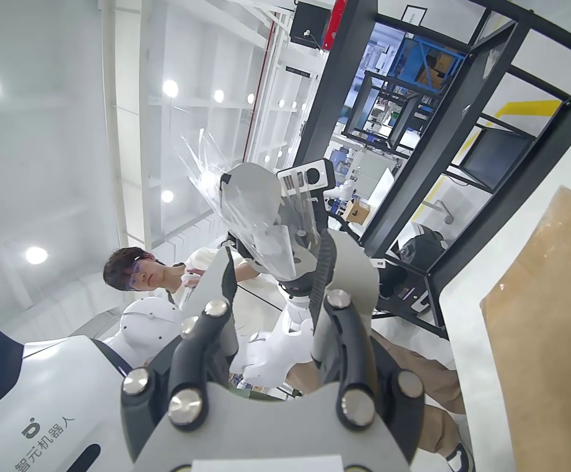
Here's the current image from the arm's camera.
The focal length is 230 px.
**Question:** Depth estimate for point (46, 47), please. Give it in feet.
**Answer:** Roughly 7.4 feet from the viewpoint.

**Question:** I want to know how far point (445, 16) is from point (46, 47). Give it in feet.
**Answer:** I get 15.2 feet.

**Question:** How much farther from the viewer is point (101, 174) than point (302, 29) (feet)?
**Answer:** I'd say 1.8 feet.

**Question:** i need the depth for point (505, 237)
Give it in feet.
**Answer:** 1.4 feet from the camera.

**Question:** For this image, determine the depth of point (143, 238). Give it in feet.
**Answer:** It's 13.5 feet away.

